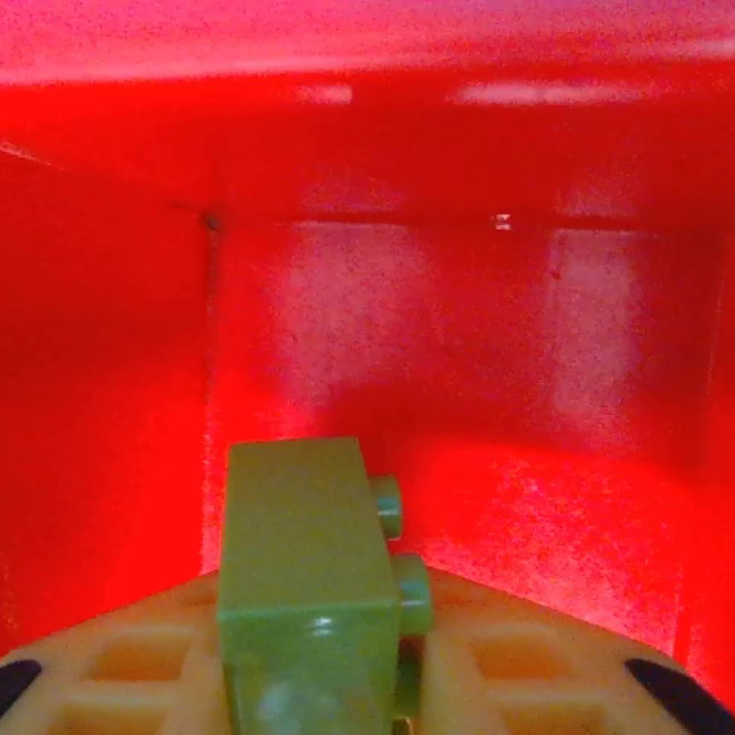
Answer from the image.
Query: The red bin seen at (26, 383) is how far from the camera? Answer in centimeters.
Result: 7.9 cm
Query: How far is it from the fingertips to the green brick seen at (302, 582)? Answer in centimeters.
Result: 2.6 cm
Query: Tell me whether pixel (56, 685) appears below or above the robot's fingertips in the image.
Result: below
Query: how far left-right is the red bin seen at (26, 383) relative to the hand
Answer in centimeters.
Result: left 4.0 cm
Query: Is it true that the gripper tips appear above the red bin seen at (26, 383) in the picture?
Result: no
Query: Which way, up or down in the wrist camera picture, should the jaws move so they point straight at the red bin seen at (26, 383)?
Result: up
